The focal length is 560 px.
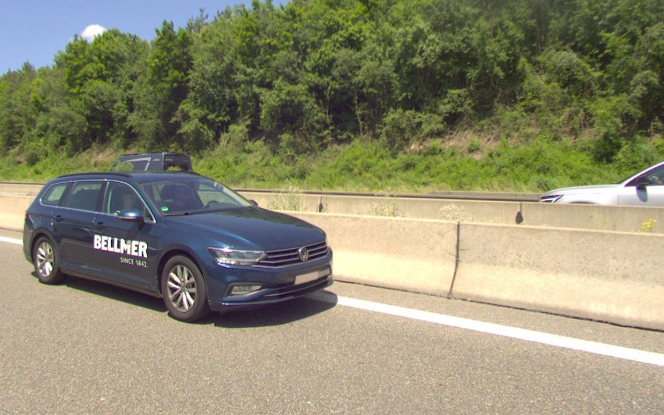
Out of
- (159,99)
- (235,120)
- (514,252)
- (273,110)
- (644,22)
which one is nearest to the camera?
(514,252)

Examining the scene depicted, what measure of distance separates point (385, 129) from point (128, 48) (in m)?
37.3

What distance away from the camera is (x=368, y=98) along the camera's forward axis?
44352 mm

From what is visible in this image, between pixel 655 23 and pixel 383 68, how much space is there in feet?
50.8

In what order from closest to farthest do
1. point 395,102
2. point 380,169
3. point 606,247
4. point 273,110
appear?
point 606,247, point 380,169, point 395,102, point 273,110

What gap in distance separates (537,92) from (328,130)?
55.7 ft

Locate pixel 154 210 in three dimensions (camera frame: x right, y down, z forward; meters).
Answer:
(-1.98, 0.04, 6.07)

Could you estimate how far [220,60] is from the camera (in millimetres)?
50524

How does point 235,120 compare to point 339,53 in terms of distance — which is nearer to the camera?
point 339,53

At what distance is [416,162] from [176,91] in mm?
27535

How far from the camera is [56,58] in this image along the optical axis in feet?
225

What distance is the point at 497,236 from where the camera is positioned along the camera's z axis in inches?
248

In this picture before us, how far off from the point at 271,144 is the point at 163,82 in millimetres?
13100

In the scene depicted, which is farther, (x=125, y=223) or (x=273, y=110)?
(x=273, y=110)

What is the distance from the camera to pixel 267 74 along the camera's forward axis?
158 ft

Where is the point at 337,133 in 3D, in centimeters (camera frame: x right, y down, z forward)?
(36, -570, 4413)

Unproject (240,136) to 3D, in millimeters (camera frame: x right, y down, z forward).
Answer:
(-8137, -6132, 48537)

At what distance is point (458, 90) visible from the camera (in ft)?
128

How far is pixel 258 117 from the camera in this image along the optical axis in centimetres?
5106

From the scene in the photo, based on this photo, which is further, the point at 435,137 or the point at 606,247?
the point at 435,137

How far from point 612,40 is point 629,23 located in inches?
47.1

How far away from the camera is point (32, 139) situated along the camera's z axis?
68.4 metres

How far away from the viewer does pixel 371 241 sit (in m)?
7.25
